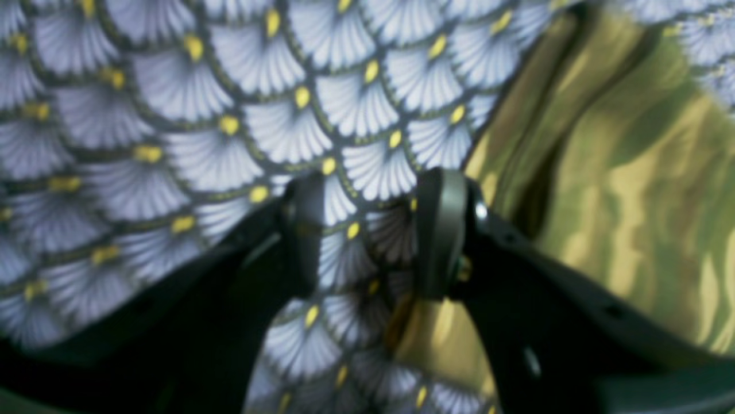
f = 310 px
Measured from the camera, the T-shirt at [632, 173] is 6 inches away.
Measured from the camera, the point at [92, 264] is 5 inches away.
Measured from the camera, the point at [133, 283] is 5 inches away.
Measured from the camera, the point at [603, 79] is 5 inches away.
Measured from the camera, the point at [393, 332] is 6 inches away.
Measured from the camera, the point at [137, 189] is 5 inches away.
